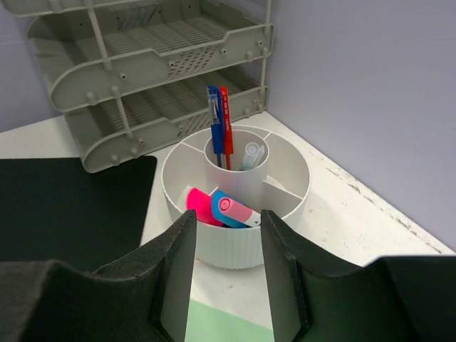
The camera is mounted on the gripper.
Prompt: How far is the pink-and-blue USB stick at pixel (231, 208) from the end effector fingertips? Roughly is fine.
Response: 6 centimeters

